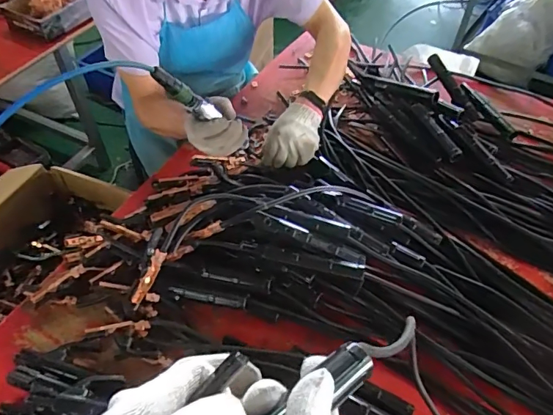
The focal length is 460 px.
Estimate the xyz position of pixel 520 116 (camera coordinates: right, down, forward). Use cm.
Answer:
(58.0, -21.7, 109.6)

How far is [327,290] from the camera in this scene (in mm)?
739

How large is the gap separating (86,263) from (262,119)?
0.511m

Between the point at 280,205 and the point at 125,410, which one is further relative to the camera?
the point at 280,205

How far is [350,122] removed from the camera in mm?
1050

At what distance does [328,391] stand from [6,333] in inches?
27.26

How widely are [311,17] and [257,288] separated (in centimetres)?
62.8

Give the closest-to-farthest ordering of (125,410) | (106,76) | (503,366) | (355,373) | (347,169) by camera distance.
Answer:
(125,410) < (355,373) < (503,366) < (347,169) < (106,76)

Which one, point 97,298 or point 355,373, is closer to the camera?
point 355,373

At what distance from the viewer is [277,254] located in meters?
0.716

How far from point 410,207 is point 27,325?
0.730 m

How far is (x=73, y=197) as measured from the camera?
1.208m

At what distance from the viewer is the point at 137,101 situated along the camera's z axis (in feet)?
3.365

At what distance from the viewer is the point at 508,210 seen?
2.916 feet

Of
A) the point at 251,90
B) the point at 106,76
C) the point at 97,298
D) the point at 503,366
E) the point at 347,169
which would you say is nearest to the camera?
the point at 503,366

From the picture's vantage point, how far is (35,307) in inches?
30.42

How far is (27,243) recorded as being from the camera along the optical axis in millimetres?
1162

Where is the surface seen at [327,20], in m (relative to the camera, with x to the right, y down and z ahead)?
(0.112, -0.409, 1.010)

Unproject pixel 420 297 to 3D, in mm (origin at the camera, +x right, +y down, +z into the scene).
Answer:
(234, 146, 747)

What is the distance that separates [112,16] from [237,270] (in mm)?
591

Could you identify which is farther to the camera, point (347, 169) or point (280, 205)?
point (347, 169)

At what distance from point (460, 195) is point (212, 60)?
614 mm

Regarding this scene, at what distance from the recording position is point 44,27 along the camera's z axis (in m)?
1.327
